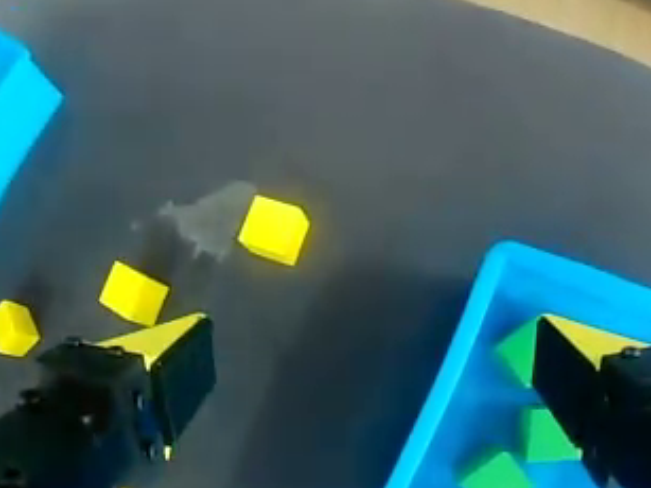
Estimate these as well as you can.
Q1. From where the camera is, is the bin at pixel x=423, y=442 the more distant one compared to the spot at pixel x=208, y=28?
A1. nope

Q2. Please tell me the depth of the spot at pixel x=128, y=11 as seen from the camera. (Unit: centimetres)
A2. 39.2 centimetres from the camera.

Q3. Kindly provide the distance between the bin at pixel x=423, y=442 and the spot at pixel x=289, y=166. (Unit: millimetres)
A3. Around 200 millimetres.

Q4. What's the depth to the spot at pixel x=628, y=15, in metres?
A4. 1.035 metres.

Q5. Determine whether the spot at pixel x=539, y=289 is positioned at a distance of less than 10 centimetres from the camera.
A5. nope

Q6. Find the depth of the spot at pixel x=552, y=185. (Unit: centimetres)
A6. The spot at pixel x=552, y=185 sits about 26.5 centimetres away.

